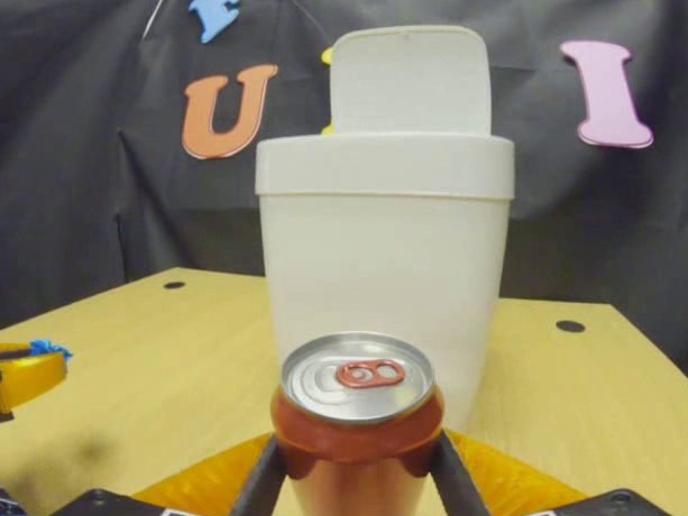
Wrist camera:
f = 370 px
- the spot at pixel <254, 403> vs the spot at pixel <452, 369> closest: spot at pixel <452, 369>
- bin in frame: Yes.
- table pixel: <629, 425>
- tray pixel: No tray in view.
- line length the spot at pixel <94, 353> to the spot at pixel <217, 199> (inches): 22.7
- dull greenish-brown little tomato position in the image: Not visible.
